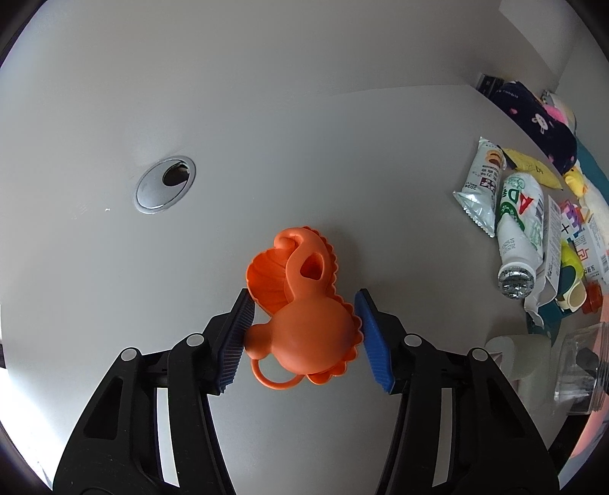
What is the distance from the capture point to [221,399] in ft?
0.359

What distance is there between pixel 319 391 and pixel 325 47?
29.5 centimetres

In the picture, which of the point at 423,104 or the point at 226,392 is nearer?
the point at 226,392

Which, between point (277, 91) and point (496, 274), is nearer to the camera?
point (496, 274)

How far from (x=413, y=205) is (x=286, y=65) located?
17.9cm

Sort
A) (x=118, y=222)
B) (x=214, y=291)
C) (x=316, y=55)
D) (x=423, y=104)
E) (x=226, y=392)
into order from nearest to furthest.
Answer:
(x=226, y=392)
(x=214, y=291)
(x=118, y=222)
(x=316, y=55)
(x=423, y=104)

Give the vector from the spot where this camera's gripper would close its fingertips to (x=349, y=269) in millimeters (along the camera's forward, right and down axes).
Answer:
(18, 28, -18)

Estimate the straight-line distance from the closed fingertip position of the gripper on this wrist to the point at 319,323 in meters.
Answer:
0.037

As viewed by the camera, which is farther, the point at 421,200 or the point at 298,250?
the point at 421,200

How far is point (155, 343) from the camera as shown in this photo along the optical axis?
0.398 feet

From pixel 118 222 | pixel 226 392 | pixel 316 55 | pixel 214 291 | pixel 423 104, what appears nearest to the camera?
pixel 226 392

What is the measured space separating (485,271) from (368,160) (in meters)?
0.138

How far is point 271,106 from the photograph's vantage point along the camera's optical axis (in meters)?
0.217

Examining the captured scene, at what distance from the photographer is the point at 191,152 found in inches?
7.62

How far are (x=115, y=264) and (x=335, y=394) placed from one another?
0.612 ft

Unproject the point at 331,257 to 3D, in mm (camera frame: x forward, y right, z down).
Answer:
(117, 13, 7)

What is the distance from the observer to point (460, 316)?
0.133m

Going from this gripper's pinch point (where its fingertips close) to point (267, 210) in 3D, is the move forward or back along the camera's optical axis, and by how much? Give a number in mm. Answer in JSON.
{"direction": "forward", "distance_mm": 35}

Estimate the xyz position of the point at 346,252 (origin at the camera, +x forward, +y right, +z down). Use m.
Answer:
(0.153, 0.027, 0.006)

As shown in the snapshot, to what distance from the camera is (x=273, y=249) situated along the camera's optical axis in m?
0.122

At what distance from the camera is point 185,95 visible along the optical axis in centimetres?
15.9

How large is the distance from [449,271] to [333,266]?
0.098 meters

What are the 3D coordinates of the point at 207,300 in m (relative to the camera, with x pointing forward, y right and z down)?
(0.136, -0.062, 0.036)

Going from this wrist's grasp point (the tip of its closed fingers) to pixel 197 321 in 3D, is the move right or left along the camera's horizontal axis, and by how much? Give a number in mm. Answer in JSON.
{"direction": "left", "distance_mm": 67}

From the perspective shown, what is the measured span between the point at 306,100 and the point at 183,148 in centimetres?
14.3

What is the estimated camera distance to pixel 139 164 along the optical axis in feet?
0.599

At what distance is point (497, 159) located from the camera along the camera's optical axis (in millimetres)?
168
